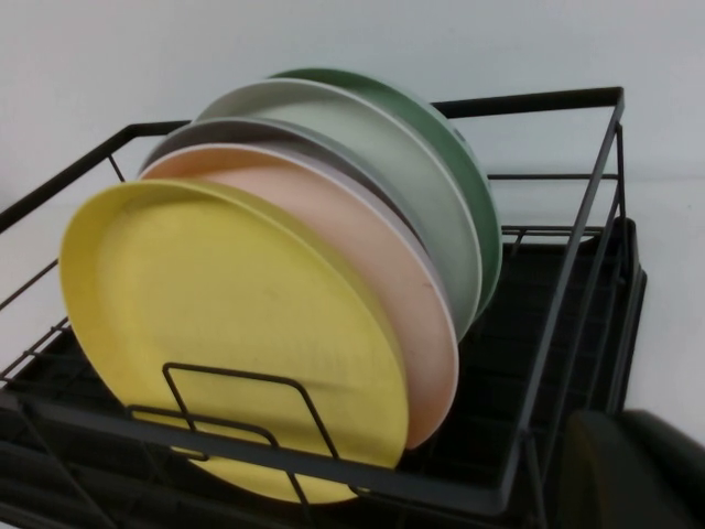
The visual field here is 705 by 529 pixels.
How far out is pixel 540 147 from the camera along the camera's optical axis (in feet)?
1.846

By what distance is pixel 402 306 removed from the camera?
11.61 inches

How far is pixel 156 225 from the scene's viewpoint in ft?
0.968

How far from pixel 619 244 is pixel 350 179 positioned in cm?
25.4

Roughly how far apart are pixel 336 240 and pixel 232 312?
0.064 meters

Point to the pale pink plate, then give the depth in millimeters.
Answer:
[375,254], 284 millimeters

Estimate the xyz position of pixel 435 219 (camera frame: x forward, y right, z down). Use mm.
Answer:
(321, 45, -26)

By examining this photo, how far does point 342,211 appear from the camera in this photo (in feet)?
0.918

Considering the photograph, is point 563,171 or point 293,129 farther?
point 563,171

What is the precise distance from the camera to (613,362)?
381 mm

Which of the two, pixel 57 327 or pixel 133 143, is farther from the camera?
pixel 133 143

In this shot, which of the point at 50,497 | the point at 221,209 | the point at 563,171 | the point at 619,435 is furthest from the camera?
the point at 563,171

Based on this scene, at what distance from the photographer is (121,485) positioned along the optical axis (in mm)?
369

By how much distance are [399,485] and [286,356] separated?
0.365ft

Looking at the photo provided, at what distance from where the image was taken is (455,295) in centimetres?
33.9

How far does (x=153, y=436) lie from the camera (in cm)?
25.8

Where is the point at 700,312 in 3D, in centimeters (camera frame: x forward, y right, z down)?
(42.5, 22.7, 2.5)

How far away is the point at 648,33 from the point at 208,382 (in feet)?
1.342
